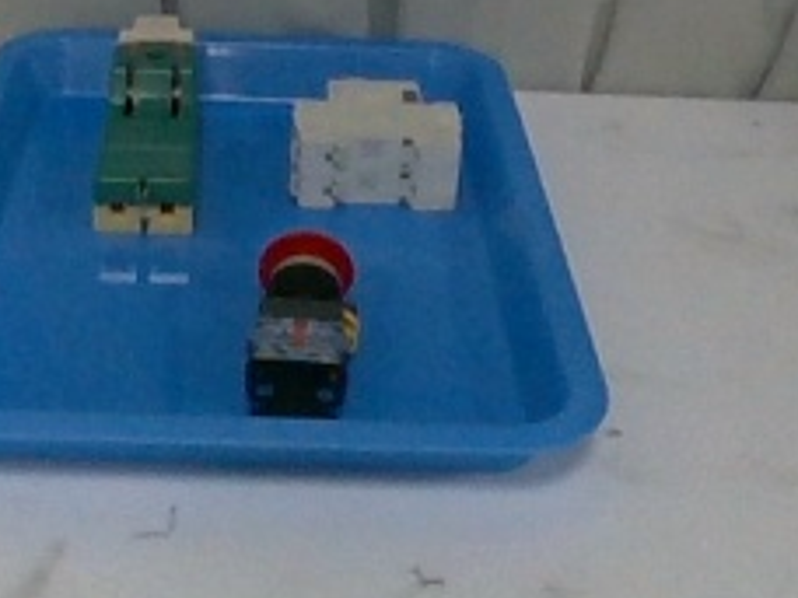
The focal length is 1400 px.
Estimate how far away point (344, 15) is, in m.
0.723
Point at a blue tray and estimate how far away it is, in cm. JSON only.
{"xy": [36, 337], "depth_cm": 55.1}
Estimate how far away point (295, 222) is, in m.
0.631
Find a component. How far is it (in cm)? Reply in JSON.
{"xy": [372, 145], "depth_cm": 62.6}
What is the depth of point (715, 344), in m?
0.564
